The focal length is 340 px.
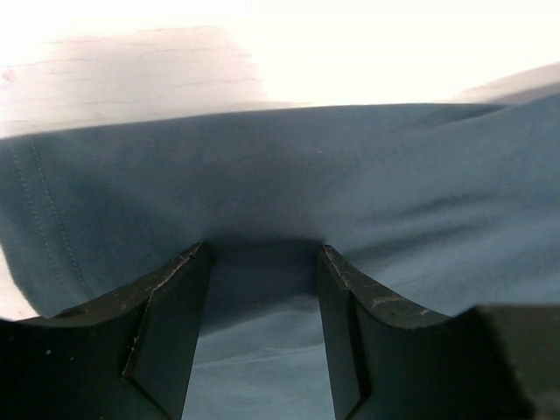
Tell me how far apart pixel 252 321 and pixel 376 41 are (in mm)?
130

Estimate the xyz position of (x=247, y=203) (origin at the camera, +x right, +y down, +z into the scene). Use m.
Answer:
(-0.011, -0.004, 0.144)

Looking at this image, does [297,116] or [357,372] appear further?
[297,116]

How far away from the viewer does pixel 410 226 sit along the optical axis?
0.149 m

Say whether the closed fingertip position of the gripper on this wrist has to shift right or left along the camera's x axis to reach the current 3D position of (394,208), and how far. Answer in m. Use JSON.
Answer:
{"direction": "right", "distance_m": 0.057}

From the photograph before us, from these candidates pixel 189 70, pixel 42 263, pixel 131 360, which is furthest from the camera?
pixel 42 263

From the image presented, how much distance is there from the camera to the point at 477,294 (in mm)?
167

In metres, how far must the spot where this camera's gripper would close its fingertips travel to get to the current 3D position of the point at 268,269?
0.011

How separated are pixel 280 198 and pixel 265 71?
5.0 centimetres

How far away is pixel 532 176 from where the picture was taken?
0.471ft

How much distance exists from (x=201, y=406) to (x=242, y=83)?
0.542 feet

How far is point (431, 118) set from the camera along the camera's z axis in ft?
0.450

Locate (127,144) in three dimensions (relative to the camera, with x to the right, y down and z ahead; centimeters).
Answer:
(-5.7, -2.7, 13.4)

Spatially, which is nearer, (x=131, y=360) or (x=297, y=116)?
(x=131, y=360)

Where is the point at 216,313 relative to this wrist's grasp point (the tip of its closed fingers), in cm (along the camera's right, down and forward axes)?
(-2.1, 3.0, 1.0)

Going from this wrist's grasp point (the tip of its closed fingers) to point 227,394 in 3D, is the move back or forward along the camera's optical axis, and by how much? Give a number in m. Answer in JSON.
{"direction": "forward", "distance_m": 0.033}

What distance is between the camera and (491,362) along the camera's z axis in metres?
0.034

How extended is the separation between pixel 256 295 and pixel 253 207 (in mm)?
43

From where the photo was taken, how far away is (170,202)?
0.142m

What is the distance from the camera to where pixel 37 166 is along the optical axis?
13.5 centimetres

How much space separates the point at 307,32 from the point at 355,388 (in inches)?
4.56

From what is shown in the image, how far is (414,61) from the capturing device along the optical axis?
0.130 metres

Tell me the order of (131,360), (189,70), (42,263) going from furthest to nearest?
(42,263) → (189,70) → (131,360)

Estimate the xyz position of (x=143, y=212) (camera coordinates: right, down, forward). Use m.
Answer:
(-0.054, 0.000, 0.143)

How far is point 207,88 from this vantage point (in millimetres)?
129

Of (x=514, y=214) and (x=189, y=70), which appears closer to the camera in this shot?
(x=189, y=70)
